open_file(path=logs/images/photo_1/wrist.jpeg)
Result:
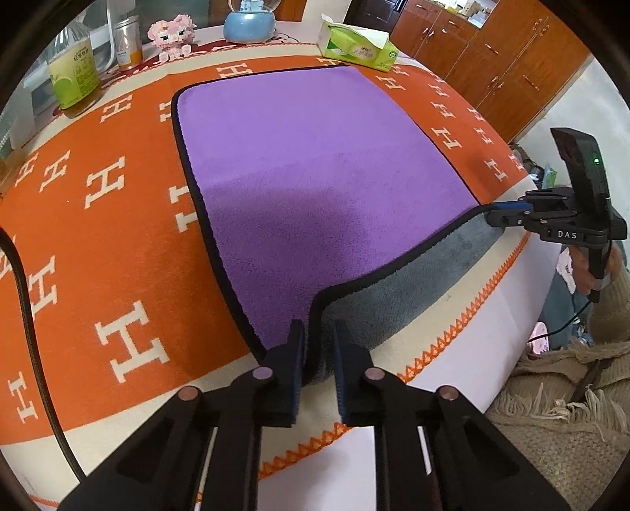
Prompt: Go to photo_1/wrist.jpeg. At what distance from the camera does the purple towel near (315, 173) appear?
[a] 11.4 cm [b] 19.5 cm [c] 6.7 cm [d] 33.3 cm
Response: b

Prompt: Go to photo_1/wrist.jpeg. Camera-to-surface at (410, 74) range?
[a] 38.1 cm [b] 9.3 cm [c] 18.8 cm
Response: a

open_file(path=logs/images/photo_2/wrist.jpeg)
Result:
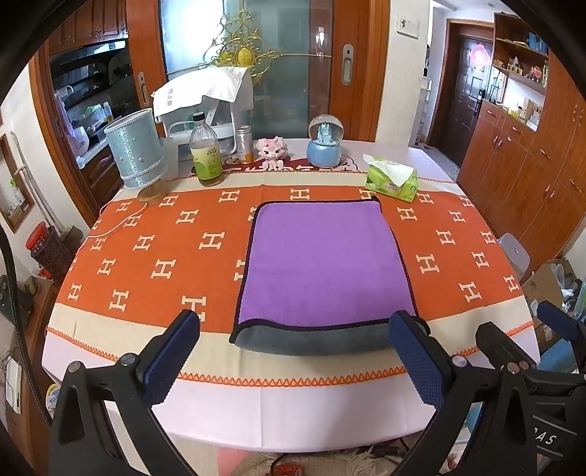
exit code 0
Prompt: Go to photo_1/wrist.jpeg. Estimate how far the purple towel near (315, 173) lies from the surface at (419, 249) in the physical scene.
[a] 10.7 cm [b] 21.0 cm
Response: a

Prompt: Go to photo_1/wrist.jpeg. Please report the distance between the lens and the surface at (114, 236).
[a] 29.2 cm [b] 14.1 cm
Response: b

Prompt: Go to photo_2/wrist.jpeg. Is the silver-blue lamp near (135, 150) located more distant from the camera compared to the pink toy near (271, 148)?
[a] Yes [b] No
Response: b

